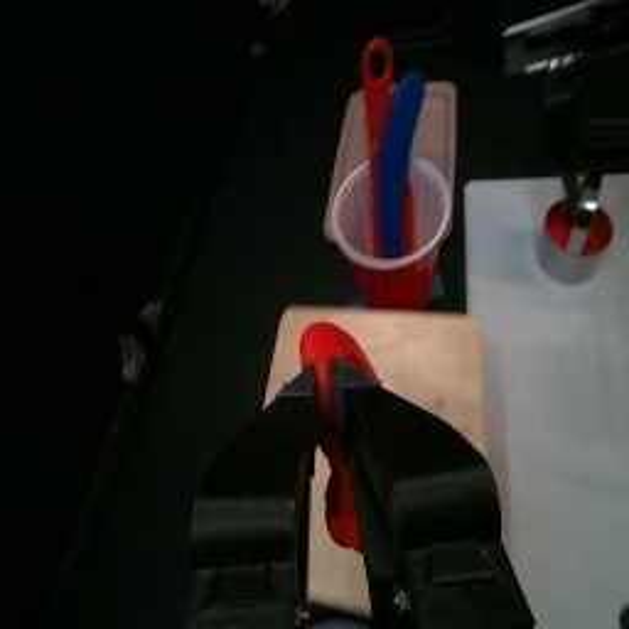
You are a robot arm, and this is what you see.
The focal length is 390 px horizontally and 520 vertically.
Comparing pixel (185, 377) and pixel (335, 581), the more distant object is pixel (185, 377).
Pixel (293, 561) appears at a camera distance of 7.1 cm.
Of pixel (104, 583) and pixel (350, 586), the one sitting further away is pixel (104, 583).
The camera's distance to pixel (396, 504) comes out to 7.2 cm.
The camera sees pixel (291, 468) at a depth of 7.9 cm.
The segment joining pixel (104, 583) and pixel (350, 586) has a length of 32.5 cm.
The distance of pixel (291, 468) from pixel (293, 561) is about 1.4 cm.
